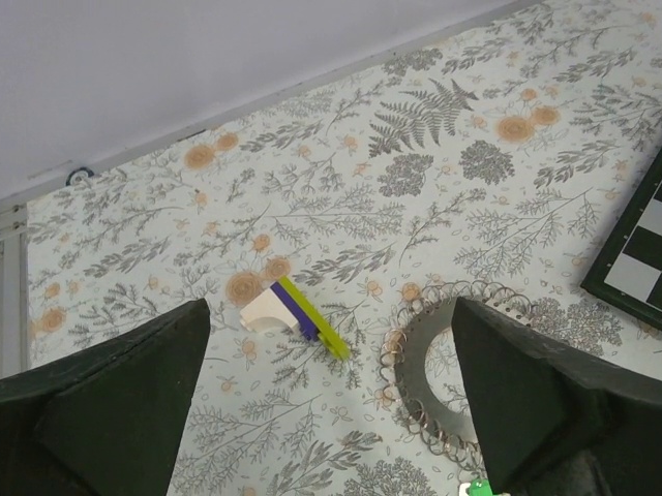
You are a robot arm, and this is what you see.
What's the distance from my viewpoint to the point at (x=426, y=363) in centimeters? Tell me briefly.
Close to 41.0 centimeters.
Say which is nearer to the lens: the point at (x=333, y=371) or the point at (x=385, y=181). Tell me briefly.
The point at (x=333, y=371) sits closer.
depth from camera for the point at (x=430, y=202)
(in centimeters) Tell me briefly.
The depth is 48.9 centimeters.
Give an estimate of the distance between the point at (x=249, y=257) and the point at (x=385, y=181). (in centimeters) Tell me briefly.
They're about 17.6 centimeters apart.
What's the z-distance of the point at (x=605, y=228) from the camera in centimeters? Tell me briefly.
44.2 centimeters.
Depth to the point at (x=60, y=324), please. (in centimeters) Tell me briefly.
49.0 centimeters, roughly.
What is the distance between the camera and the point at (x=249, y=257) in centimeters? Tell me briefly.
I'd say 49.2 centimeters.
